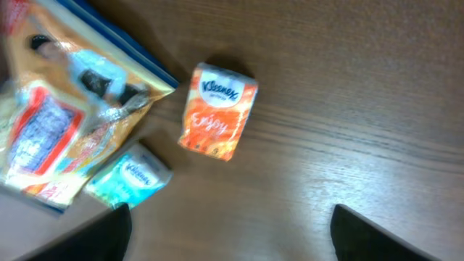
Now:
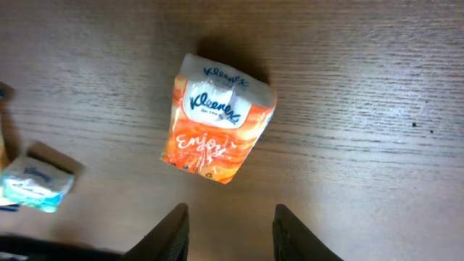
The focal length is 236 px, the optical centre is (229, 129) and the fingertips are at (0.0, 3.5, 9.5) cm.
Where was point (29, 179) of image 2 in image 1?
[145, 163]
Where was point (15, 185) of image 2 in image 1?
[129, 169]
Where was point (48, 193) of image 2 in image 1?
[154, 183]
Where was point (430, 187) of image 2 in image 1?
out of view
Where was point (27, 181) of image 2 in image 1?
[144, 165]
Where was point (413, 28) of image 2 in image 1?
out of view
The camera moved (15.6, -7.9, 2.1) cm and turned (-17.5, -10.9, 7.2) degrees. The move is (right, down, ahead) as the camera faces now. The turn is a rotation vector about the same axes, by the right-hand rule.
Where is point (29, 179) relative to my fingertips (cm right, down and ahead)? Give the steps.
Match in image 1: (145, 163)
Lens distortion: small
Corrected for the turn = (145, 163) rotated by (17.5, 10.9, -7.2) degrees = (193, 98)
Shift in x = 193 − 29 = 164 px
Pixels from centre = 193 − 229 = -36 px
Depth = (focal length × move right − pixels from centre × move ahead) ÷ shift = (236 × 15.6 − (-36) × 2.1) ÷ 164 = (3681.6 − (-75.6)) ÷ 164 = 3757.2 ÷ 164 = 22.9 cm
Right of the camera ≈ -19.7 cm
Down from the camera ≈ 4.9 cm
Offset = (right, down, depth) − fingertips = (-19.7, 4.9, 22.9) − (0.0, 3.5, 9.5) = (-19.7, 1.4, 13.4) cm
Between the fingers? no
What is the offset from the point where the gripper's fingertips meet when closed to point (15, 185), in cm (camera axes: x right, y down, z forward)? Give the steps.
Match in image 1: (129, 169)
Lens distortion: small
Corrected for the turn = (129, 169) rotated by (17.5, 10.9, -7.2) degrees = (180, 105)
Shift in x = 180 − 15 = 165 px
Pixels from centre = 180 − 229 = -49 px
Depth = (focal length × move right − pixels from centre × move ahead) ÷ shift = (236 × 15.6 − (-49) × 2.1) ÷ 165 = (3681.6 − (-102.9)) ÷ 165 = 3784.5 ÷ 165 = 22.9 cm
Right of the camera ≈ -21.1 cm
Down from the camera ≈ 5.5 cm
Offset = (right, down, depth) − fingertips = (-21.1, 5.5, 22.9) − (0.0, 3.5, 9.5) = (-21.1, 2.0, 13.4) cm
Between the fingers? no
